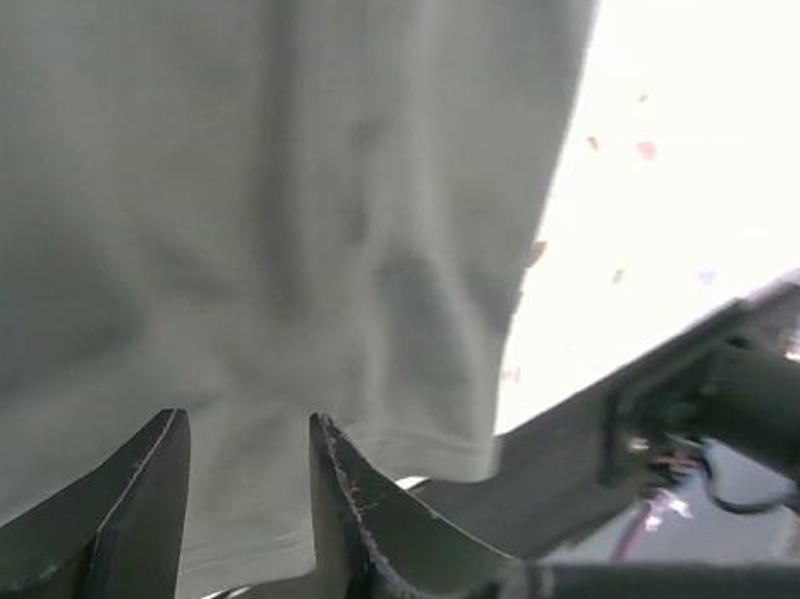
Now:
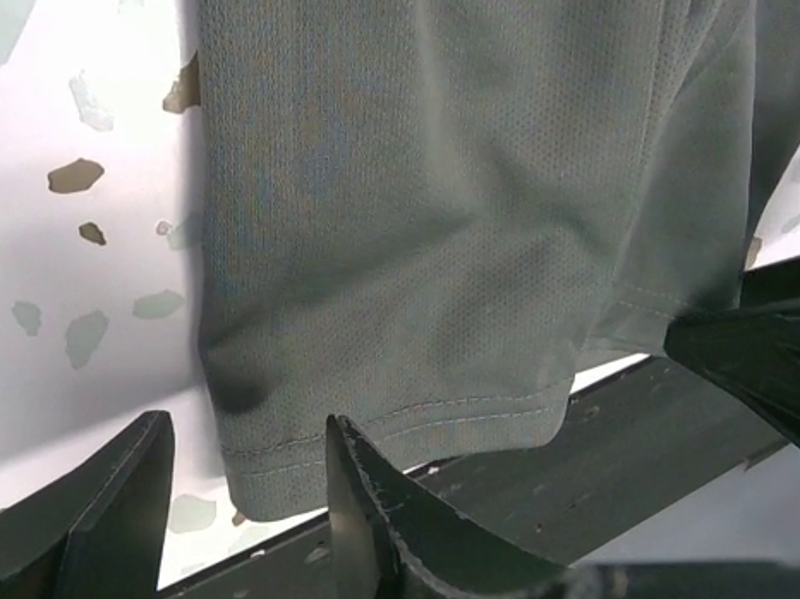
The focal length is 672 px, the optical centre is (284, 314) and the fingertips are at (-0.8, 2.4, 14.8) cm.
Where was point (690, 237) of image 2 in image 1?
[436, 385]
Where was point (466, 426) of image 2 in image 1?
[236, 561]
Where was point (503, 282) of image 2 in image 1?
[252, 445]
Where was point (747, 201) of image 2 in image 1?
[471, 350]
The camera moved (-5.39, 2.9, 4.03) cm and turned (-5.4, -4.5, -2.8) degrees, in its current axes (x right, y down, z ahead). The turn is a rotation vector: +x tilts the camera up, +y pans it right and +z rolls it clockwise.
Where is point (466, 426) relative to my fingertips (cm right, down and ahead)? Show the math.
In image 1: (236, 561)
Lens distortion: small
With the camera's turn undone = (236, 561) rotated by (5.4, 4.5, 2.8) degrees = (279, 489)
Shift in x = 279 − 466 = -187 px
Pixels from centre = 279 − 284 = -5 px
Depth = (focal length × move right − pixels from centre × move ahead) / shift = (672 × (-5.39) − (-5) × 4.03) / (-187) = (-3622.08 − (-20.15)) / (-187) = -3601.93 / (-187) = 19.3 cm
Right of the camera = (x − centre x) × depth / focal length = (466 − 284) × 19.3 / 672 = 5.2 cm
Down from the camera = (y − centre y) × depth / focal length = (426 − 314) × 19.3 / 672 = 3.2 cm
Offset = (right, down, depth) − fingertips = (5.2, 3.2, 19.3) − (-0.8, 2.4, 14.8) = (6.0, 0.8, 4.5) cm
Between the fingers? no
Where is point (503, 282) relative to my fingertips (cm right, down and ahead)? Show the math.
In image 1: (252, 445)
Lens distortion: small
With the camera's turn undone = (252, 445) rotated by (5.4, 4.5, 2.8) degrees = (300, 380)
Shift in x = 300 − 503 = -203 px
Pixels from centre = 300 − 284 = 16 px
Depth = (focal length × move right − pixels from centre × move ahead) / shift = (672 × (-5.39) − 16 × 4.03) / (-203) = (-3622.08 − 64.48) / (-203) = -3686.56 / (-203) = 18.2 cm
Right of the camera = (x − centre x) × depth / focal length = (503 − 284) × 18.2 / 672 = 5.9 cm
Down from the camera = (y − centre y) × depth / focal length = (282 − 314) × 18.2 / 672 = -0.9 cm
Offset = (right, down, depth) − fingertips = (5.9, -0.9, 18.2) − (-0.8, 2.4, 14.8) = (6.7, -3.3, 3.4) cm
Between the fingers? no
